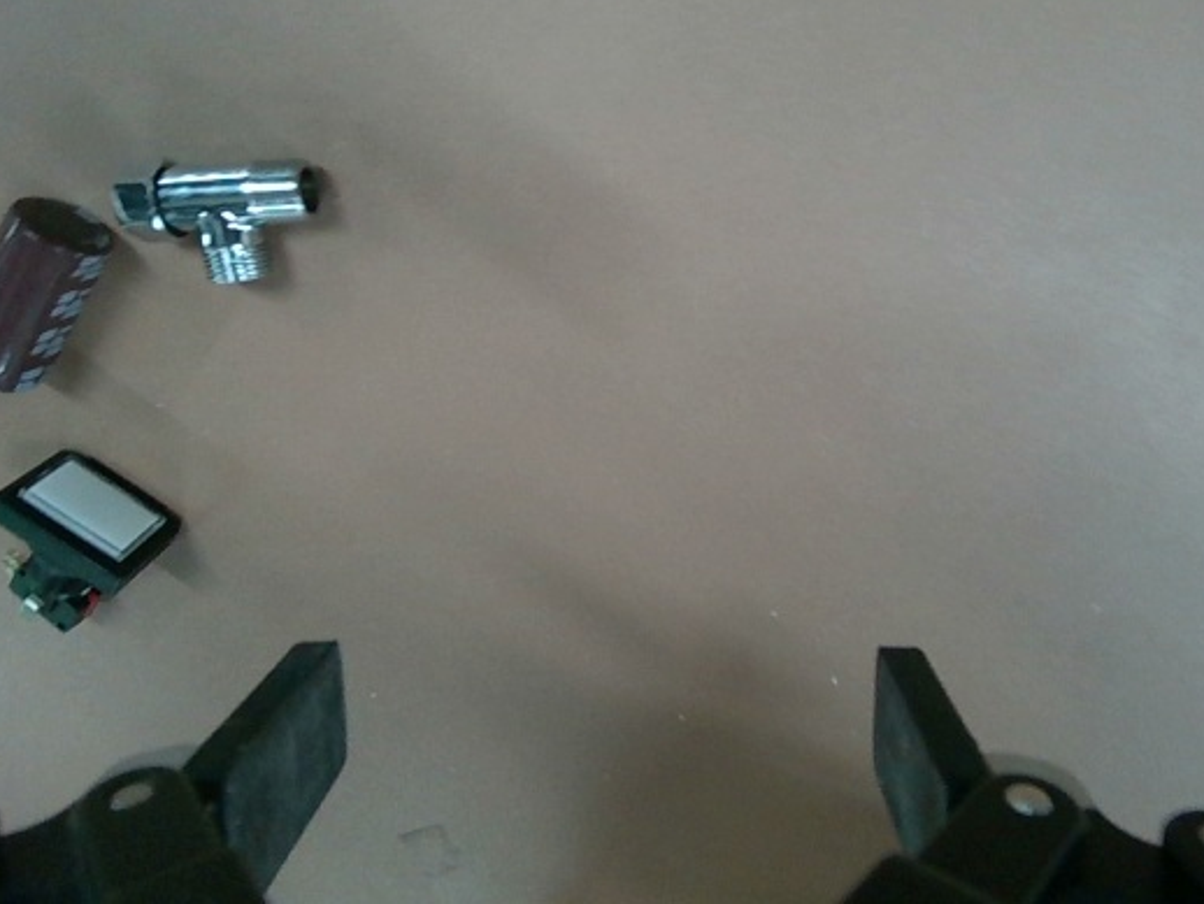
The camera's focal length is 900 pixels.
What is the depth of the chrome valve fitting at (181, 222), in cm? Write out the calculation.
Physical span ≈ 5.0 cm
Edge pixels: (122, 224), (289, 221)
Span in the image = √((289 − 122)² + (224 − 221)²) = 167 px
Distance from the camera = focal length × physical span ÷ span in the image = 900 × 5.0 ÷ 167 = 26.9 cm
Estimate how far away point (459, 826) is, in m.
0.366
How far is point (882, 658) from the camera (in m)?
0.142
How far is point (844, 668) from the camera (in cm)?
33.0
